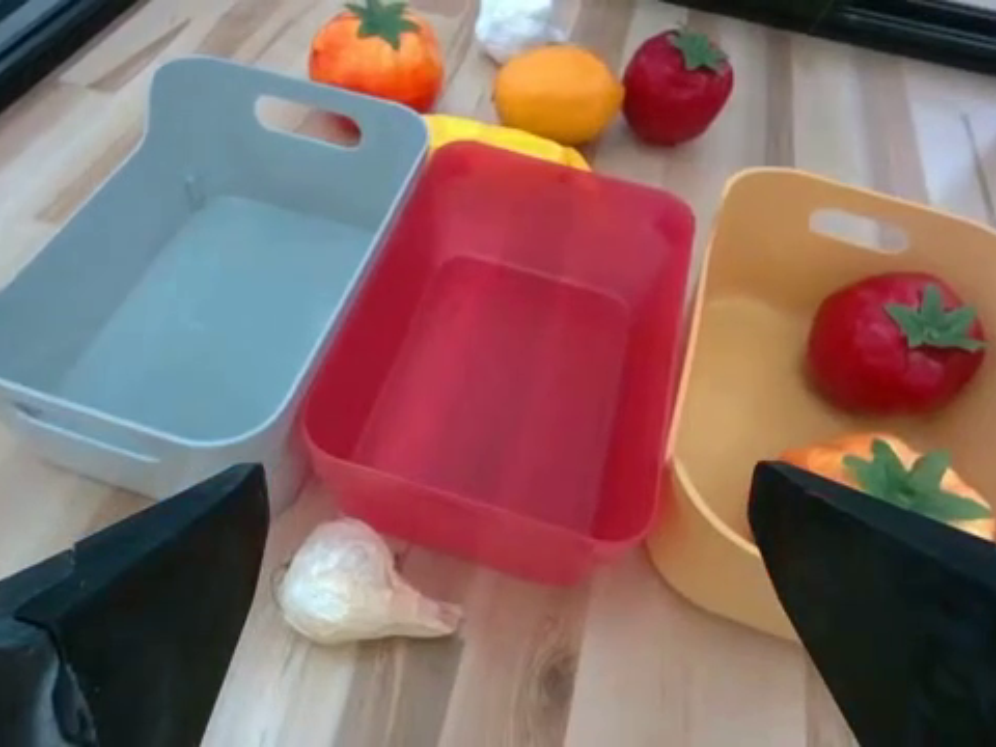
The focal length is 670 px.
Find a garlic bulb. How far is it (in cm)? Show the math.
Pixel: (349, 588)
Edge pixels: (327, 643), (395, 568)
Span in the image = √((395 - 327)² + (643 - 568)²) = 101 px
True span ≈ 3.5 cm
Distance from the camera = focal length × true span / span in the image = 670 × 3.5 / 101 = 23.2 cm
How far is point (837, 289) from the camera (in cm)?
34.1
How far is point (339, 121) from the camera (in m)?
0.395
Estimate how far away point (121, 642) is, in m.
0.068
